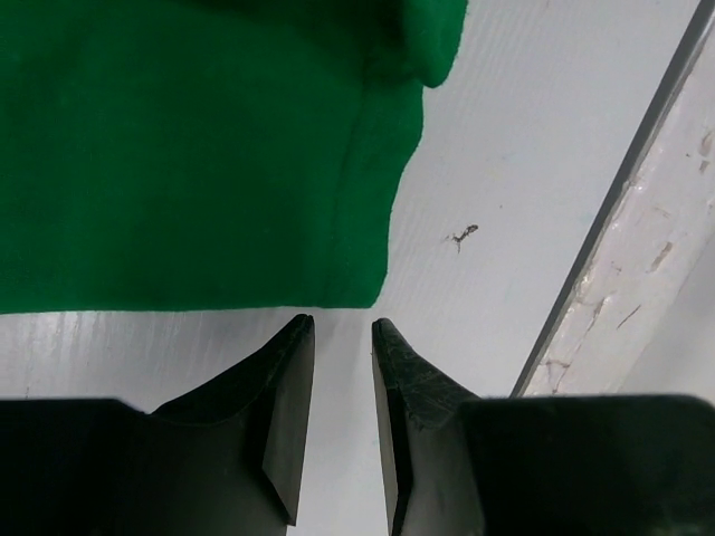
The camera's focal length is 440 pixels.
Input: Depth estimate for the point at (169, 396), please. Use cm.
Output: 15.3 cm
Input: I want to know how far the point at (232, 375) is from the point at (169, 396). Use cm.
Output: 7.6 cm
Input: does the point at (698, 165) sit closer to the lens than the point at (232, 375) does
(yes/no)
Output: No
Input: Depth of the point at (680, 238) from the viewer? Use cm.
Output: 23.2 cm
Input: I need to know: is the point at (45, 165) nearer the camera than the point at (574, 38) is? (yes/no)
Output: Yes
